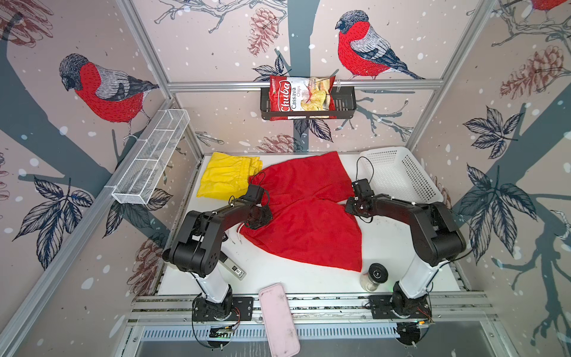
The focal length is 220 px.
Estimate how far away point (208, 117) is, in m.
1.117
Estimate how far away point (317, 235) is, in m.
0.901
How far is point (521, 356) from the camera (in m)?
0.661
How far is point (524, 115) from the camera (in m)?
0.628
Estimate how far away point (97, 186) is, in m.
0.642
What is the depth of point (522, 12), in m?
0.635
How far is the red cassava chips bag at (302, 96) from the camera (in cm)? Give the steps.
Actual span ≈ 17.0 cm
Edges: (302, 75), (303, 118)
Span in the image = √((303 − 302)² + (118 − 75)²) = 43 px
Distance from the camera = focal length × actual span / span in the image = 220 × 17.0 / 43 = 87.0 cm
